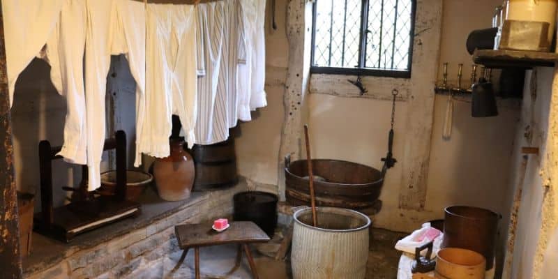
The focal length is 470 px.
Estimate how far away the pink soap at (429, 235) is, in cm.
249.3
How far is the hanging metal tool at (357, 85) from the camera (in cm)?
373.0
